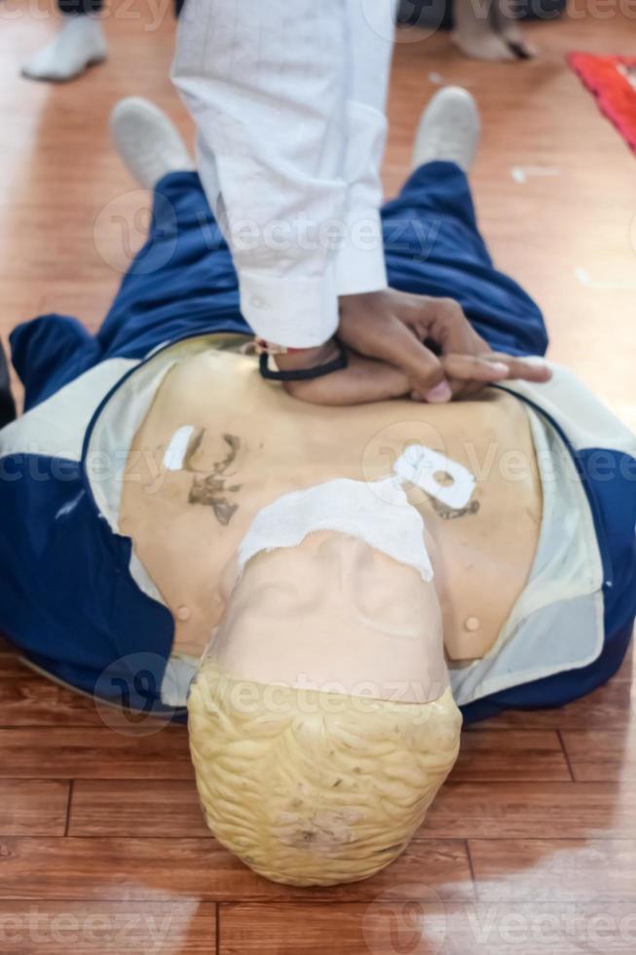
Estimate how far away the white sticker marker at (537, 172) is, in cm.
273.4
